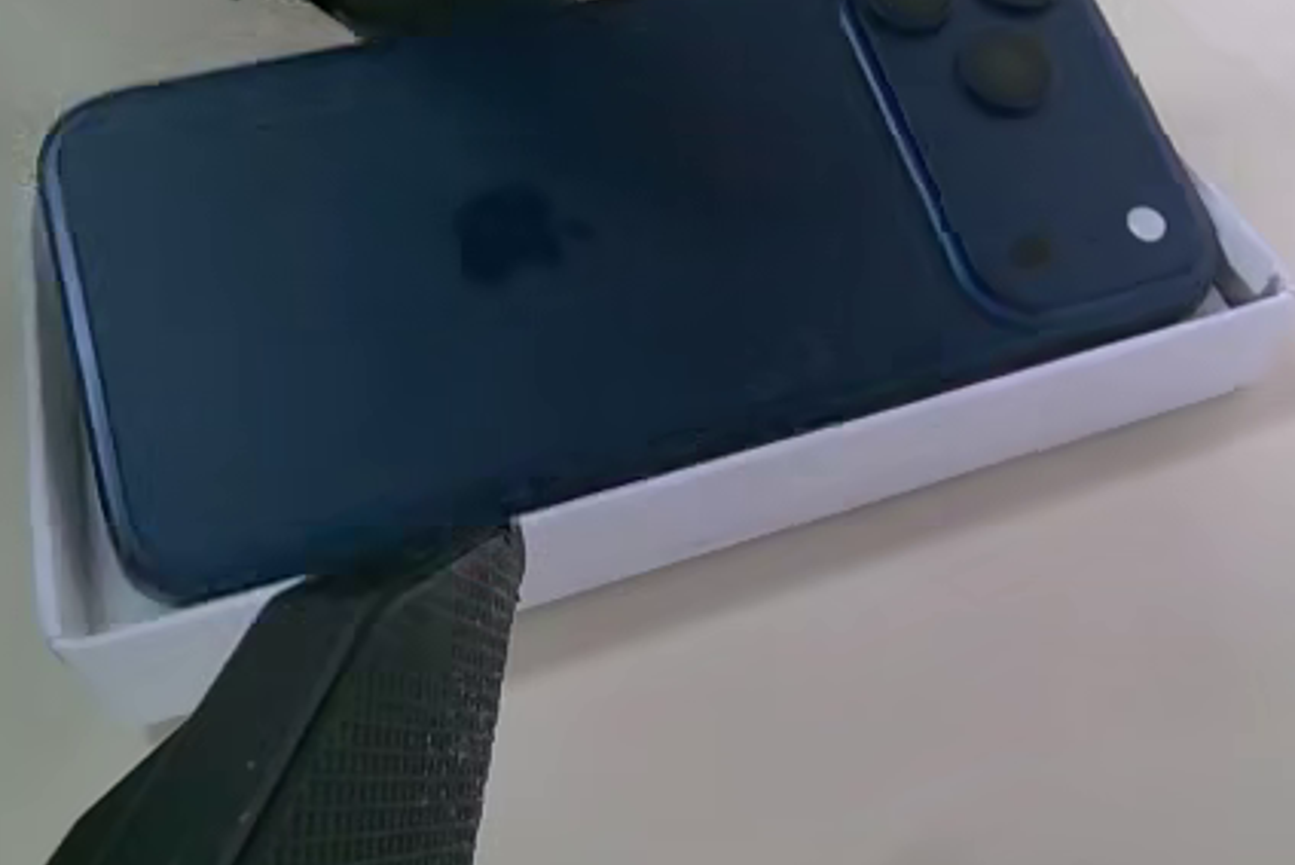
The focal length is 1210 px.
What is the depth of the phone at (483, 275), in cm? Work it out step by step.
Physical size ≈ 16.3 cm
Edge pixels: (77, 363), (1161, 130)
Apparent size = √((1161 - 77)² + (363 - 130)²) = 1109 px
Distance = focal length × physical size / apparent size = 1210 × 16.3 / 1109 = 17.8 cm
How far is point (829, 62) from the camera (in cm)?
19.4
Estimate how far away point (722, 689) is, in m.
0.163
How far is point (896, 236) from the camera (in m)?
0.181
